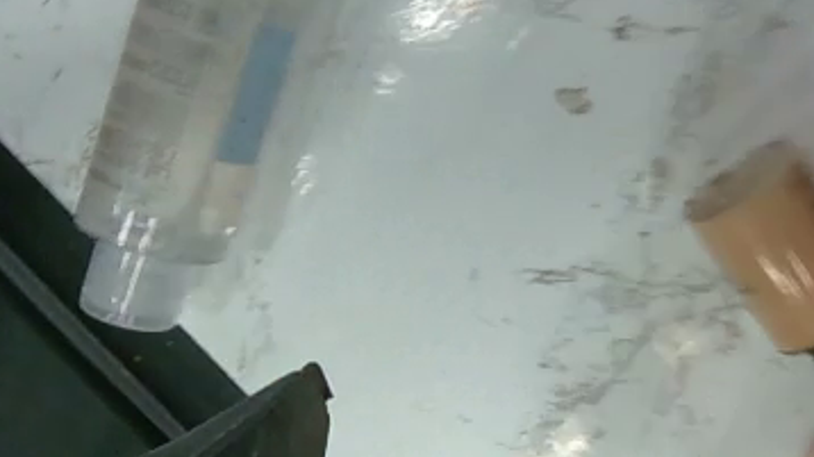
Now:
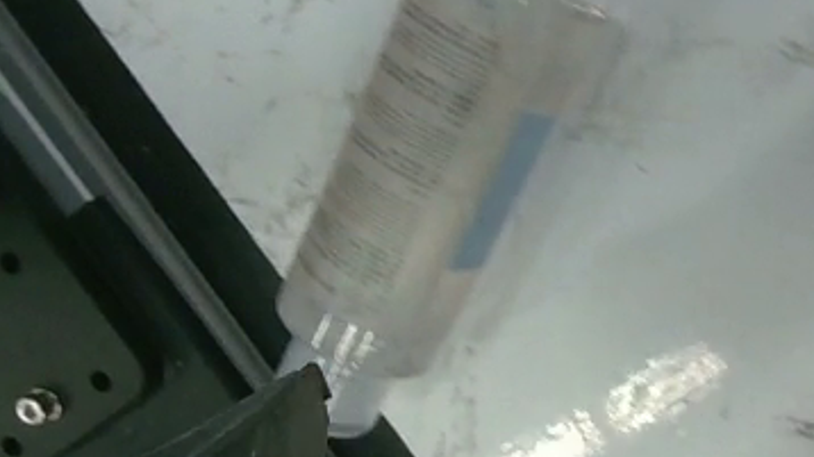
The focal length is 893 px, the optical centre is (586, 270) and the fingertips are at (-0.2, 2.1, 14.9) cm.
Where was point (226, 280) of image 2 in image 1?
[34, 249]
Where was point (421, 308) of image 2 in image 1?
[198, 194]
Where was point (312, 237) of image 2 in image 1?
[98, 150]
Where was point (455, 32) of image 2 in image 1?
out of view
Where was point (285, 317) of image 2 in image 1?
[85, 226]
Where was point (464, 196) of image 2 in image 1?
[224, 98]
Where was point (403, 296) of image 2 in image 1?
[180, 184]
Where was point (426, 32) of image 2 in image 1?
out of view
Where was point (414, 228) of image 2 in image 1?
[182, 123]
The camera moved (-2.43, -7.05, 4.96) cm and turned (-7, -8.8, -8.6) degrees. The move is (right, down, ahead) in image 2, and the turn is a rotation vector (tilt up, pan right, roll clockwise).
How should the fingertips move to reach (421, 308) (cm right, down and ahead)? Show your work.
Same point in image 1: (198, 194)
Lens distortion: small
Without the rotation = (198, 194) rotated by (7, 8.8, 8.6) degrees = (368, 44)
Shift in y = 44 - 308 = -264 px
Pixels from centre = 44 - 270 = -226 px
Depth = (focal length × move down - pixels from centre × move ahead) / shift = (893 × (-7.05) - (-226) × 4.96) / (-264) = (-6295.65 - (-1120.96)) / (-264) = -5174.69 / (-264) = 19.6 cm
Right of the camera = (x - centre x) × depth / focal length = (421 - 586) × 19.6 / 893 = -3.6 cm
Down from the camera = (y - centre y) × depth / focal length = (308 - 270) × 19.6 / 893 = 0.8 cm
From the fingertips = (right, down, depth) - fingertips = (-3.6, 0.8, 19.6) - (-0.2, 2.1, 14.9) = (-3.4, -1.3, 4.7) cm
Between the fingers? no
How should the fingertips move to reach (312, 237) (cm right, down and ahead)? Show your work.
Same point in image 1: (98, 150)
Lens distortion: small
Without the rotation = (98, 150) rotated by (7, 8.8, 8.6) degrees = (282, -11)
Shift in y = -11 - 237 = -248 px
Pixels from centre = -11 - 270 = -281 px
Depth = (focal length × move down - pixels from centre × move ahead) / shift = (893 × (-7.05) - (-281) × 4.96) / (-248) = (-6295.65 - (-1393.76)) / (-248) = -4901.89 / (-248) = 19.8 cm
Right of the camera = (x - centre x) × depth / focal length = (312 - 586) × 19.8 / 893 = -6.1 cm
Down from the camera = (y - centre y) × depth / focal length = (237 - 270) × 19.8 / 893 = -0.7 cm
From the fingertips = (right, down, depth) - fingertips = (-6.1, -0.7, 19.8) - (-0.2, 2.1, 14.9) = (-5.9, -2.8, 4.9) cm
Between the fingers? no
